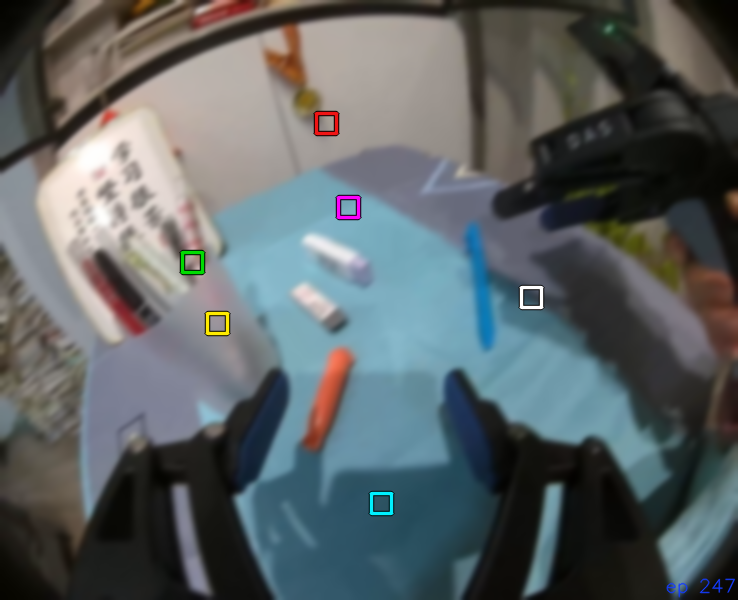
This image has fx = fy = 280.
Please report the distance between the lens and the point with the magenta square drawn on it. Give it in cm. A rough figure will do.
Roughly 32 centimeters.
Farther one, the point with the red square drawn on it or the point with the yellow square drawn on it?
The point with the red square drawn on it.
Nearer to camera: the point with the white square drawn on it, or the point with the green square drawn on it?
The point with the green square drawn on it.
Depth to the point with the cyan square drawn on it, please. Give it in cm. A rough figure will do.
Roughly 12 centimeters.
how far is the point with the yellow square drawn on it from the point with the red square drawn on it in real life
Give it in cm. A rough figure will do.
Roughly 59 centimeters.
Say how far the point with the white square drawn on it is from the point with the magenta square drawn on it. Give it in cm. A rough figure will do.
Roughly 22 centimeters.
